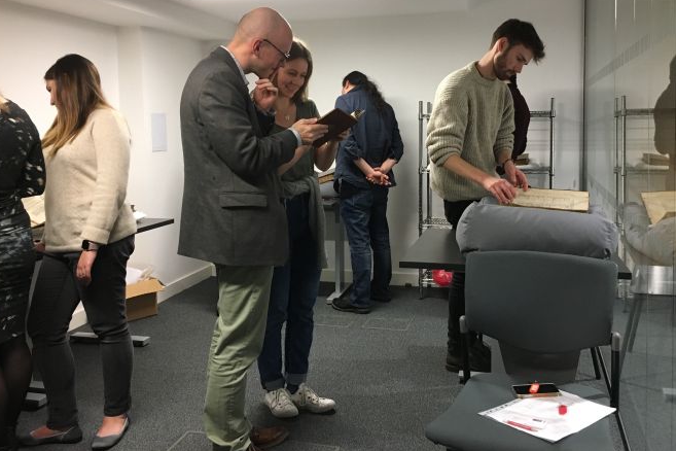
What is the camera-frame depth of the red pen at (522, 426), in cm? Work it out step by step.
Opposite edges: (506, 422), (535, 430)
Real size across the line of sight ≈ 7.5 cm
Size in the image = √((535 - 506)² + (430 - 422)²) = 30 px
Focal length ≈ 630 px
Distance from the camera = focal length × real size / size in the image = 630 × 7.5 / 30 = 157.5 cm
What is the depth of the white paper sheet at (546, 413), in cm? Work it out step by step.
Opposite edges: (478, 413), (614, 408)
Real size across the line of sight ≈ 35.1 cm
Size in the image = √((614 - 478)² + (413 - 408)²) = 136 px
Distance from the camera = focal length × real size / size in the image = 630 × 35.1 / 136 = 162.6 cm
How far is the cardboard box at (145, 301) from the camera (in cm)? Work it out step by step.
Opposite edges: (144, 277), (144, 318)
Real size across the line of sight ≈ 26.5 cm
Size in the image = 318 - 277 = 41 px
Distance from the camera = focal length × real size / size in the image = 630 × 26.5 / 41 = 407.2 cm
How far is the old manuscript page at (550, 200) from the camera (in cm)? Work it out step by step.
Opposite edges: (515, 196), (588, 202)
Real size across the line of sight ≈ 24.3 cm
Size in the image = √((588 - 515)² + (202 - 196)²) = 73 px
Distance from the camera = focal length × real size / size in the image = 630 × 24.3 / 73 = 209.7 cm
